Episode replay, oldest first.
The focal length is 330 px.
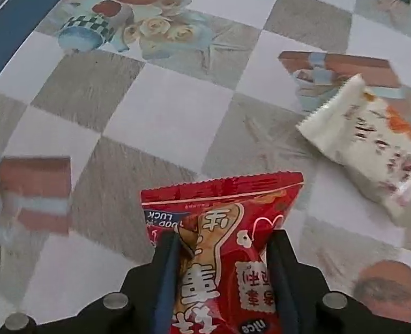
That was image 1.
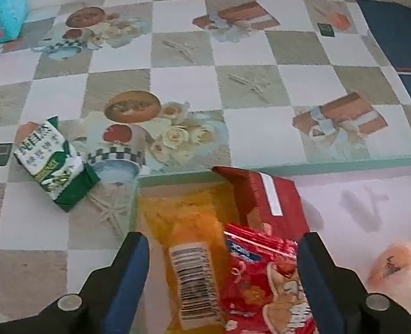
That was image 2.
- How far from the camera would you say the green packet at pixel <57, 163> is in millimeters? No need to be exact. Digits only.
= 237
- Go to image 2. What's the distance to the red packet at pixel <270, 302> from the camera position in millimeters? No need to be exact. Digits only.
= 151
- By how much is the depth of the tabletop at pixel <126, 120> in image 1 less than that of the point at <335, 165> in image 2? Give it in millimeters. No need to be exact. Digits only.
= 38
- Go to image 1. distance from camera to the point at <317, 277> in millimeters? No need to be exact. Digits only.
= 93
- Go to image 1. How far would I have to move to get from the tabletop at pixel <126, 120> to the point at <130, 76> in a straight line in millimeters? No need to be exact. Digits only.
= 35
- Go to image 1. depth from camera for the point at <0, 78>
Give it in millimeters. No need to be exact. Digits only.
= 221
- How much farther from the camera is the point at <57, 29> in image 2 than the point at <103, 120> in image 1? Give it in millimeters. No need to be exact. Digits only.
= 156
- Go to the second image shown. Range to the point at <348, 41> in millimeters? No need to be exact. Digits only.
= 365
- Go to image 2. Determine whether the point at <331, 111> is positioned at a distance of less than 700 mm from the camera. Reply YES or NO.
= YES
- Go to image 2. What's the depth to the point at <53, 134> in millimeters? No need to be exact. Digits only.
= 250
